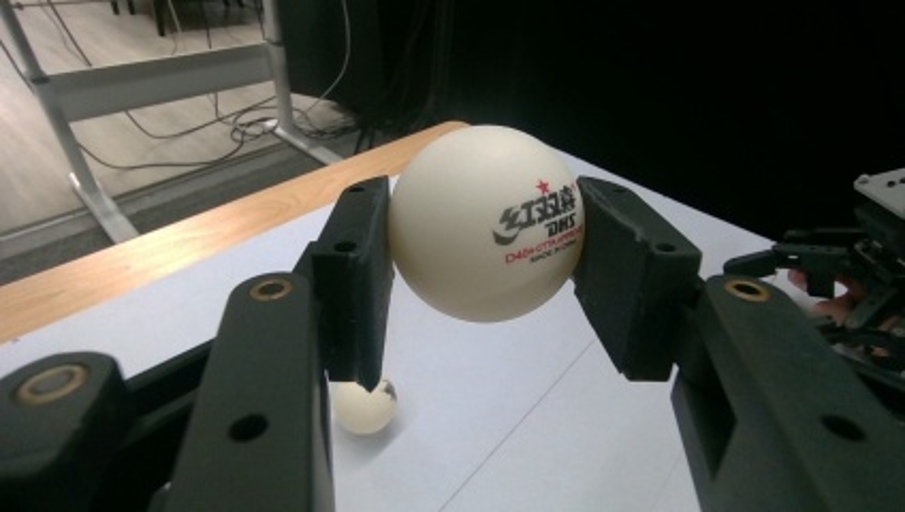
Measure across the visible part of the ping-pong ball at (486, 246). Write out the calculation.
Actual size ≈ 4.4 cm
Endpoints: (486, 126), (486, 321)
Size in pixels = 321 - 126 = 195 px
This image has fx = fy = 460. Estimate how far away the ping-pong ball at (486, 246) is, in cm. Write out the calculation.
Distance from the camera = focal length * actual size / size in pixels = 460 * 4.4 / 195 = 10.4 cm
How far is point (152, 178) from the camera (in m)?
1.71
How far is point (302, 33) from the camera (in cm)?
189.6
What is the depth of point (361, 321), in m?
0.08
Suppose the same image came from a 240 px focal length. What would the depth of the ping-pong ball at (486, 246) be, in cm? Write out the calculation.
Distance from the camera = focal length * actual size / size in pixels = 240 * 4.4 / 195 = 5.4 cm
